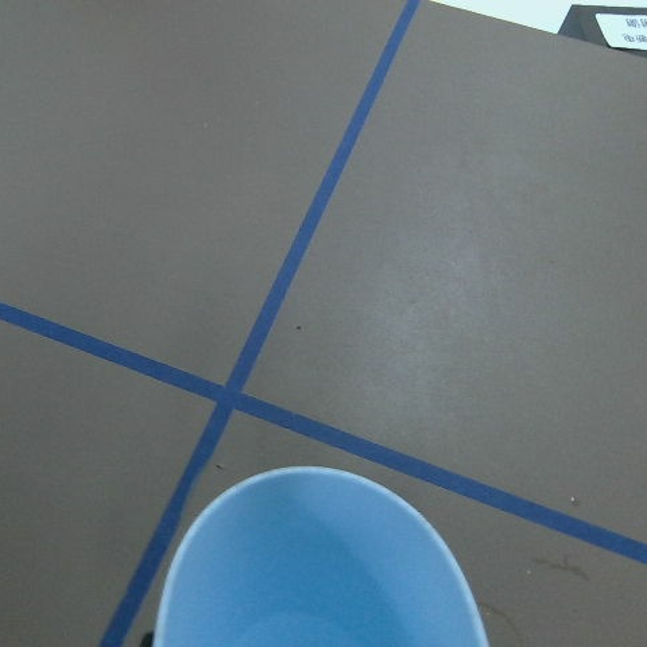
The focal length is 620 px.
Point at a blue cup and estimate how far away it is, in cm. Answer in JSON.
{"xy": [351, 556], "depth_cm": 15.9}
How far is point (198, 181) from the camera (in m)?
0.427
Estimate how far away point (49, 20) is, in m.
0.503
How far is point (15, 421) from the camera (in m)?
0.340
